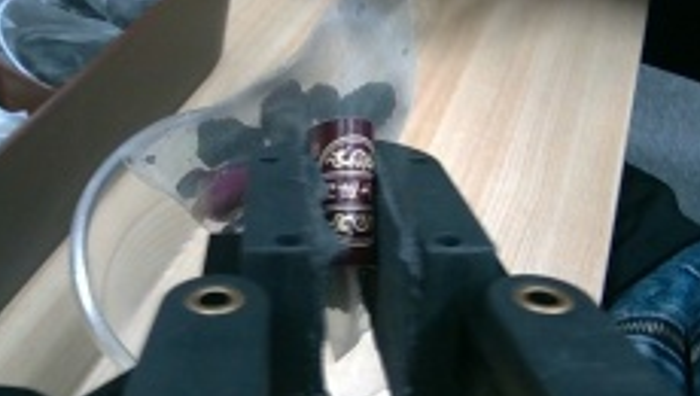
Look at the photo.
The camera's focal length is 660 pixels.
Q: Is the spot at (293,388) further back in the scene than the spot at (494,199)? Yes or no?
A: No
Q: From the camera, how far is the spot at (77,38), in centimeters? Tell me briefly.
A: 19.0 centimeters or so.
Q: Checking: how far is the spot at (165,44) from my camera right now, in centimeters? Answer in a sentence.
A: Its depth is about 21.5 centimeters.
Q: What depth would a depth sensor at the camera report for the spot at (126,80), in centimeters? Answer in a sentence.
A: That's 19.9 centimeters.
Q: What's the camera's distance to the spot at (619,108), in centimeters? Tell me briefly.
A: Roughly 33.4 centimeters from the viewpoint.
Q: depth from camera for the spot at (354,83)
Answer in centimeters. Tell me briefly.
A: About 13.9 centimeters from the camera.
